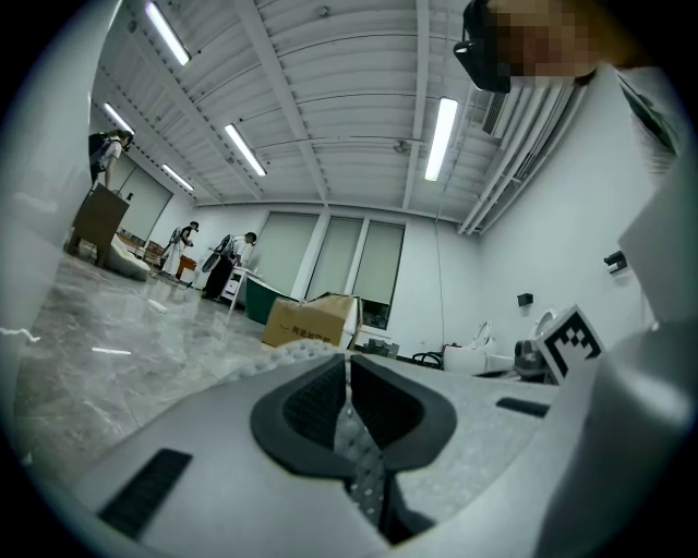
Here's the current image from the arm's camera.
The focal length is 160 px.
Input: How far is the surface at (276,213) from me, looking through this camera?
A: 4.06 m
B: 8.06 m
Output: A
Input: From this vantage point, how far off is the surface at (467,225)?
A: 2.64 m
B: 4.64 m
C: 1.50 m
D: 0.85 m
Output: A
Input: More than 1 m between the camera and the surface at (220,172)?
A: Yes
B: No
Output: A
